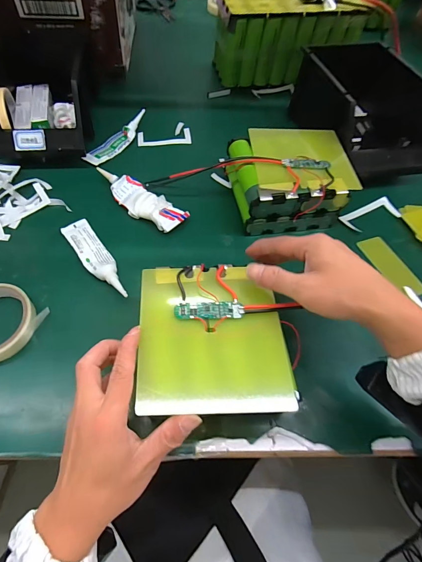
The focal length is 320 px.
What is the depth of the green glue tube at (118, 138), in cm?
57.8
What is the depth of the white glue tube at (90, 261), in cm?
42.8
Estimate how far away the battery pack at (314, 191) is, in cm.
47.7
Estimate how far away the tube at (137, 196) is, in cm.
48.6
